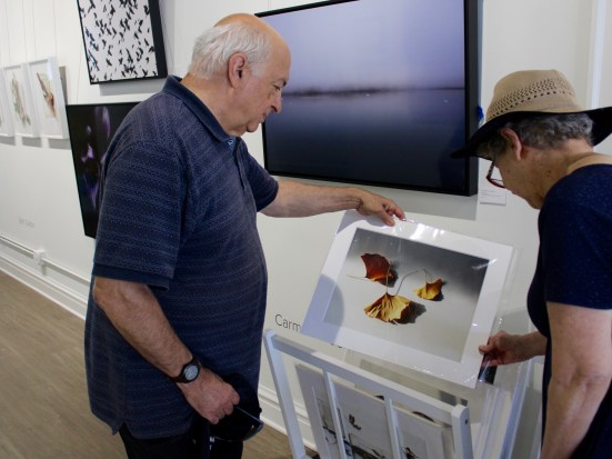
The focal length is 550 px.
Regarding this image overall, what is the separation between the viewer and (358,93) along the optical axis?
177 centimetres

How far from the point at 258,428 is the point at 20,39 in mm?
3713

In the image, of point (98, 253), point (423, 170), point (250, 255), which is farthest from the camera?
point (423, 170)

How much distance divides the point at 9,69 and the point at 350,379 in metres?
3.86

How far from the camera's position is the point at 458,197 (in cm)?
166

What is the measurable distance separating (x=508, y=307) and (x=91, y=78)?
2.58 meters

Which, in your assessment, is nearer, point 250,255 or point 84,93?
point 250,255

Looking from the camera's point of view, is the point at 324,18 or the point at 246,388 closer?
the point at 246,388

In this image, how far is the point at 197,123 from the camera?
1215 millimetres

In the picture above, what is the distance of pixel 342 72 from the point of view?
5.86ft

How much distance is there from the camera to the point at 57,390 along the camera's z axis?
2968 mm

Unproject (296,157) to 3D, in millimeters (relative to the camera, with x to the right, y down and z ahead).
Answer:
(-37, -268, 2040)

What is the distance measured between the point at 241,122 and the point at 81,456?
6.08 ft

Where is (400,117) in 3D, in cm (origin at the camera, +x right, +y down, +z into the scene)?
(29, -34, 167)

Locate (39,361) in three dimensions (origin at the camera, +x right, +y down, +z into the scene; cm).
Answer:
(-159, 79, 331)

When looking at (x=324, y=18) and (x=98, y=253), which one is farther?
(x=324, y=18)

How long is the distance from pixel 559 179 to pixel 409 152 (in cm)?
79

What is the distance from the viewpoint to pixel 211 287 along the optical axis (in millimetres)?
1289

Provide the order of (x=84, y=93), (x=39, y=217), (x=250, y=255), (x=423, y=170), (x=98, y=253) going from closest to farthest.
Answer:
(x=98, y=253)
(x=250, y=255)
(x=423, y=170)
(x=84, y=93)
(x=39, y=217)

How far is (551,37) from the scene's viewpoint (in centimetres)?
137

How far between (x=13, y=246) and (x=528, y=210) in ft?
14.9

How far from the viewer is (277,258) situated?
2.34 metres

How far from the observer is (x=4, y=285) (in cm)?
475
